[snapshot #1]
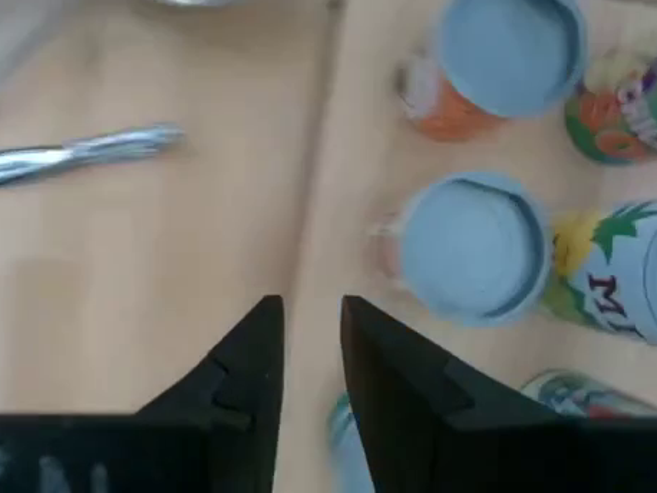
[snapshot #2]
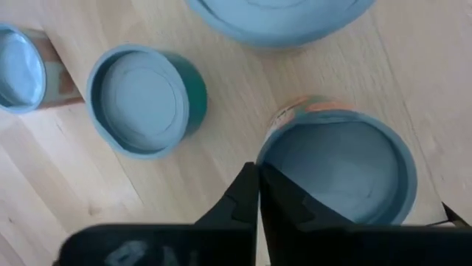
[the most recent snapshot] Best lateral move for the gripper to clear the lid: right.
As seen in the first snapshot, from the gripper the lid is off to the right.
